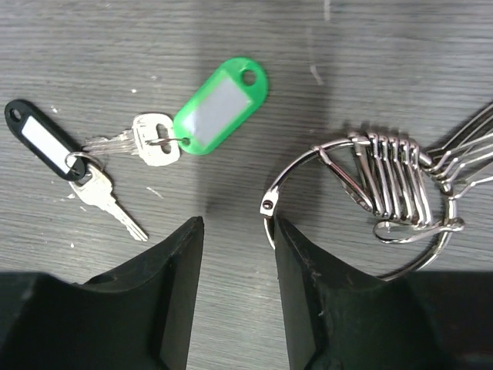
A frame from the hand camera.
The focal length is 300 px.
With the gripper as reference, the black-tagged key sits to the left.
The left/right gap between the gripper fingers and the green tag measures 0.4cm to the left.
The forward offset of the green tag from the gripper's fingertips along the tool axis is 2.5cm.
